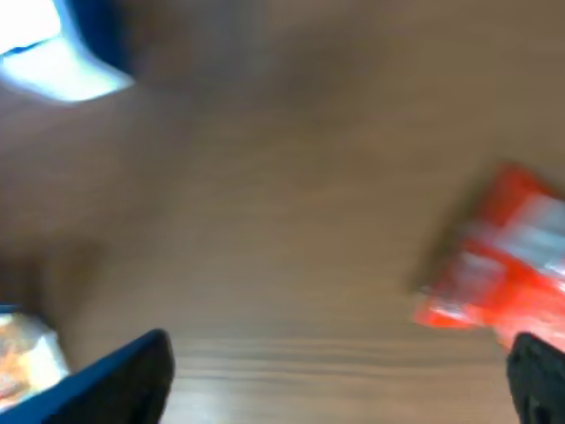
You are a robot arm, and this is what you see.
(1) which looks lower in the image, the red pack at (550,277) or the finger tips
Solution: In the image, the finger tips appear lower than the red pack at (550,277).
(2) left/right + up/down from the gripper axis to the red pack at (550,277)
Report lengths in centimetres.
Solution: It's 11.7cm right and 5.1cm down.
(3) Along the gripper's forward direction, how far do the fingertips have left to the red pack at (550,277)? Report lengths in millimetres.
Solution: 106mm or so.
